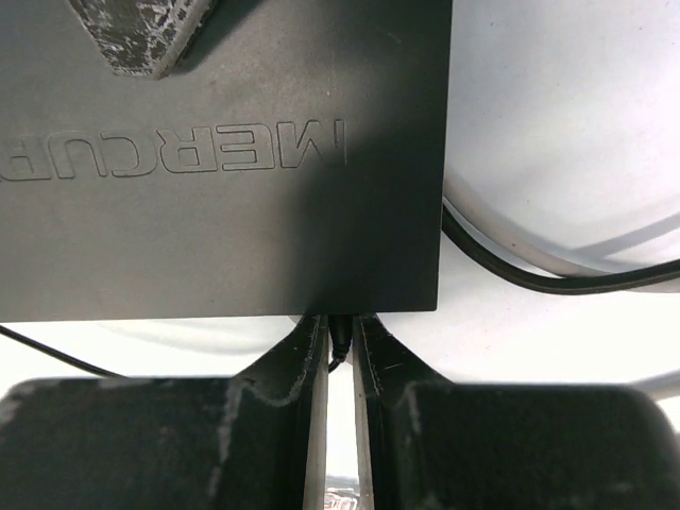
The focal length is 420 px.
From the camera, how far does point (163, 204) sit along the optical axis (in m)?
0.11

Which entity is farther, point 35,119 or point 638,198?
point 638,198

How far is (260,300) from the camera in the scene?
120 mm

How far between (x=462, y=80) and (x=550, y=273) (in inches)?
3.03

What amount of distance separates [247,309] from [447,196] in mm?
77

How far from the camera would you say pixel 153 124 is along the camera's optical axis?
98mm

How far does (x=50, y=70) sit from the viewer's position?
0.09 m

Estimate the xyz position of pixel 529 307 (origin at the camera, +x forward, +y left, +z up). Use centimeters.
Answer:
(16.4, -7.3, -2.0)

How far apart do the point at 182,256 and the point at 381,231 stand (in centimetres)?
5.5

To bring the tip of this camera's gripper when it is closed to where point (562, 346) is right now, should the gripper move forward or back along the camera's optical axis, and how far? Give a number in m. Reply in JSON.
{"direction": "forward", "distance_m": 0.024}

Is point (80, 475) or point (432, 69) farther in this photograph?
point (432, 69)

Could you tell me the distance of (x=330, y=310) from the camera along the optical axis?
12.2 centimetres

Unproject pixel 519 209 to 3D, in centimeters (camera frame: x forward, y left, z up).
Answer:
(14.7, -6.2, 1.7)

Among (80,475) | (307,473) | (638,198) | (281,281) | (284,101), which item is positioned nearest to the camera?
(80,475)

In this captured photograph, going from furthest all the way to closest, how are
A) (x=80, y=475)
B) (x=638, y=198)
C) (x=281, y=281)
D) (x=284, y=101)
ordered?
(x=638, y=198), (x=281, y=281), (x=284, y=101), (x=80, y=475)

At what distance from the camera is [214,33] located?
3.53 inches

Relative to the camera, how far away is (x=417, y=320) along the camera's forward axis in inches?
6.47

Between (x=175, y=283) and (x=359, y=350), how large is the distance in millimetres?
55

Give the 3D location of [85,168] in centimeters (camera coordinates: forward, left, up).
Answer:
(10.3, 6.5, 2.2)

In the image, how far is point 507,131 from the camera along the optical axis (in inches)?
5.34

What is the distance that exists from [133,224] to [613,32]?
0.15m

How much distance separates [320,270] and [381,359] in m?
0.04

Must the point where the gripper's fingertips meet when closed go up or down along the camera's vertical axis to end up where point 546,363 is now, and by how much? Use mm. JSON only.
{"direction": "down", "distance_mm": 29}

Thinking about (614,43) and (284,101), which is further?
(614,43)

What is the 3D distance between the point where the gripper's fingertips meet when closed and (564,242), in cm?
8.6

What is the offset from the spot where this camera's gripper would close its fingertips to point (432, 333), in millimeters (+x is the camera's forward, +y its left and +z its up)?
(18, -37, -13)

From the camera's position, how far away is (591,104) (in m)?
0.13
